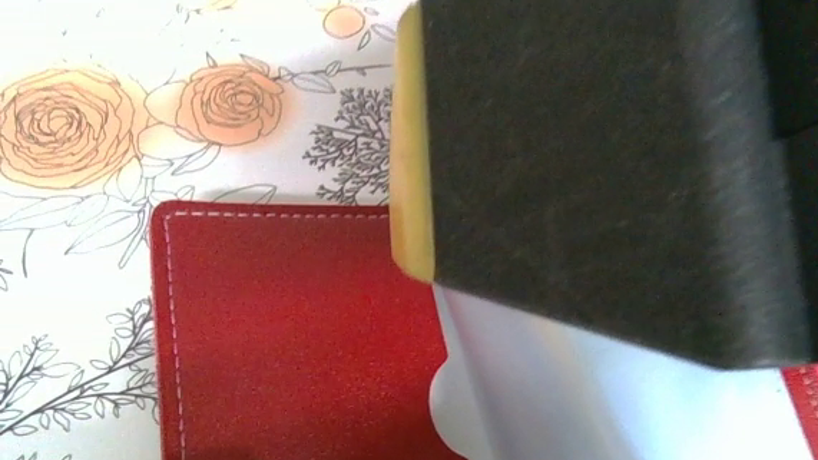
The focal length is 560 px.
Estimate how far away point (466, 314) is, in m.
0.13
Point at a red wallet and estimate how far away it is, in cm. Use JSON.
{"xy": [288, 389], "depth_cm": 12.1}
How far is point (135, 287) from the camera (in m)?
0.13
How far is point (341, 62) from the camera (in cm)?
16.0
